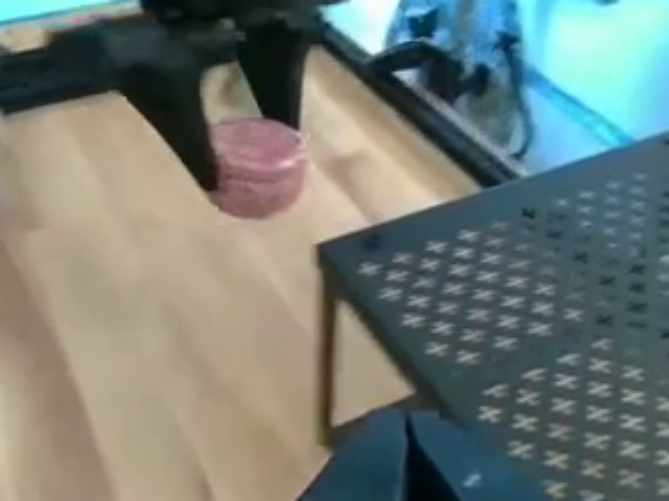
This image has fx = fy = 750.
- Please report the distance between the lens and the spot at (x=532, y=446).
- ~22.5 centimeters
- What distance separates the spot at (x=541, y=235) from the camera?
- ~30.8 centimeters
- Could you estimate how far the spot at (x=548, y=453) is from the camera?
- ~22.4 centimeters
